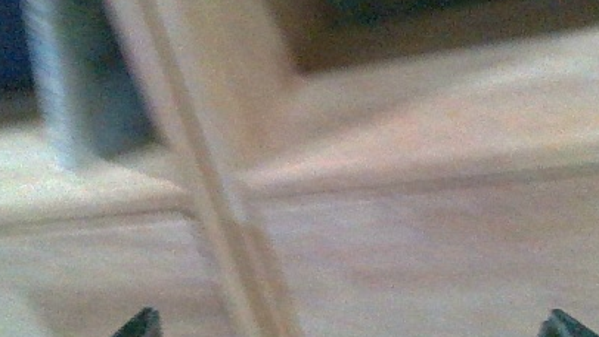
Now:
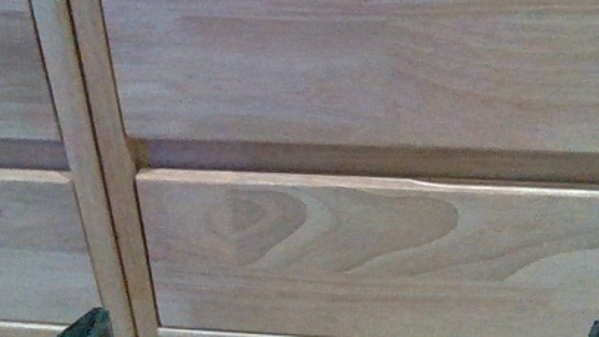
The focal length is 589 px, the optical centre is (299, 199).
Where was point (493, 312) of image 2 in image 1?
out of view
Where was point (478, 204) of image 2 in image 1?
out of view
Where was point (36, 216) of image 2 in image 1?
out of view
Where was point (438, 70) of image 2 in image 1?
[597, 293]
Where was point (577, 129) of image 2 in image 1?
out of view
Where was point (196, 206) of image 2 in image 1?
out of view
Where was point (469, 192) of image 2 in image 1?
out of view
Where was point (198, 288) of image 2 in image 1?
out of view
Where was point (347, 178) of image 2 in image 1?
out of view
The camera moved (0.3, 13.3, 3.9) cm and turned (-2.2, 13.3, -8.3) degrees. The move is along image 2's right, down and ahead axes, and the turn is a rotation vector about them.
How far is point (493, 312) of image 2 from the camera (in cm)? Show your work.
In image 1: out of view, so can't triangulate
Estimated depth: about 42.7 cm
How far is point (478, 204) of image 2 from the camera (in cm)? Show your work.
In image 1: out of view, so can't triangulate
Estimated depth: about 38.0 cm
